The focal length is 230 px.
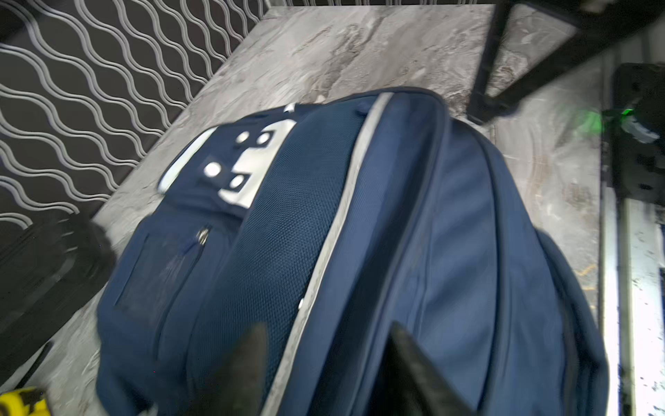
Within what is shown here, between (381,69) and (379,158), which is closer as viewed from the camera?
(379,158)

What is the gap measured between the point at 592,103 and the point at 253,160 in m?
0.438

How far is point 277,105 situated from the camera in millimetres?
450

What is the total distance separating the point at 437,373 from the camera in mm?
65

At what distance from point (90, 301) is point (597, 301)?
2.066 ft

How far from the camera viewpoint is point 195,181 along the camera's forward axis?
27.8 centimetres

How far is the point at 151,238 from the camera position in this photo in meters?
0.261

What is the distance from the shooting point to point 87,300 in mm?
348

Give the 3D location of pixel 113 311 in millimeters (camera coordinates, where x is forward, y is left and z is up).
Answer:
(234, 217, -104)

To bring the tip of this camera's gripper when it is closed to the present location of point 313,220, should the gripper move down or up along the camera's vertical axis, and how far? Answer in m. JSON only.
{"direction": "up", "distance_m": 0.040}

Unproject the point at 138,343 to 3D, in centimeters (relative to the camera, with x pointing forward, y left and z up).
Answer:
(20.8, 17.1, -12.0)

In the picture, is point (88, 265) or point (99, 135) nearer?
point (88, 265)

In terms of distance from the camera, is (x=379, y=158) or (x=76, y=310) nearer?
(x=379, y=158)

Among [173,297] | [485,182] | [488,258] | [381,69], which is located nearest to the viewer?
[488,258]

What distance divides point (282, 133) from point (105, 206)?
43.5cm

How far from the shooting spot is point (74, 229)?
334 millimetres

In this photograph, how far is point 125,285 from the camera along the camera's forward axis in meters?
0.245

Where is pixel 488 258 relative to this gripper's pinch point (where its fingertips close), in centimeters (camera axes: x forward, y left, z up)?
(3.3, -8.8, 2.0)

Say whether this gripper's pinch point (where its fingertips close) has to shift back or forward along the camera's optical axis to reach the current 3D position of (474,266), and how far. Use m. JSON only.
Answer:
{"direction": "forward", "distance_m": 0.030}

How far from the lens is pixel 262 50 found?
0.553 meters

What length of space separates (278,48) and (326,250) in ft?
1.844

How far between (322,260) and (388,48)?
466 millimetres

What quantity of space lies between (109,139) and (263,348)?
0.566 meters

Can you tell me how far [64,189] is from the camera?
41.5 cm

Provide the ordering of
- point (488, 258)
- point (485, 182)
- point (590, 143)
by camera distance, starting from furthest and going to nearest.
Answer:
point (590, 143) > point (485, 182) > point (488, 258)

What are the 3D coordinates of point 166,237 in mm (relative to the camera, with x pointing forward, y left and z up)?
(256, 179, -38)

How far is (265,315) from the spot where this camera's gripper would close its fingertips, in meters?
0.034
